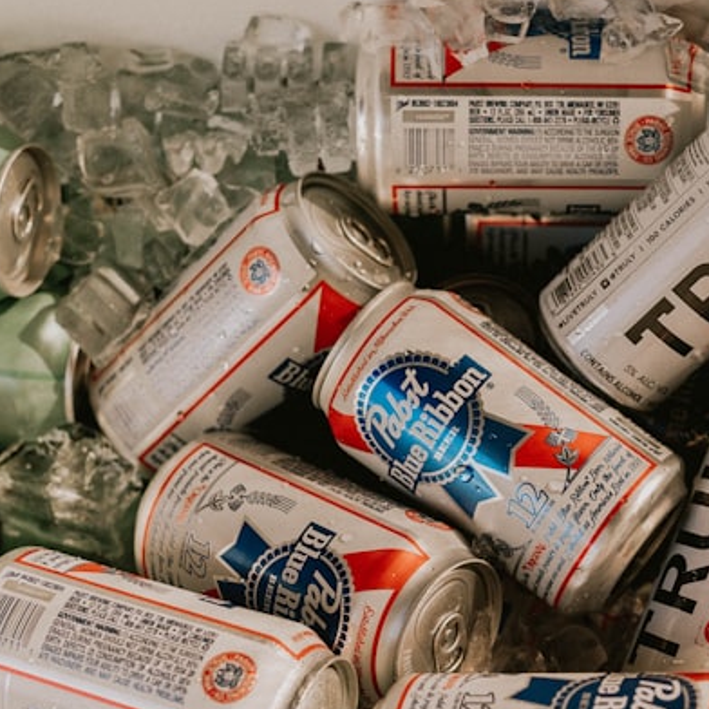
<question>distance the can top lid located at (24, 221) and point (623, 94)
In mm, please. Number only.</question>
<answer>210</answer>
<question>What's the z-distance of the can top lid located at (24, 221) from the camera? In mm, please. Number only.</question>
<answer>726</answer>
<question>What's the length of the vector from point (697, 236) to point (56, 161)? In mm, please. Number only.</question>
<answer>235</answer>
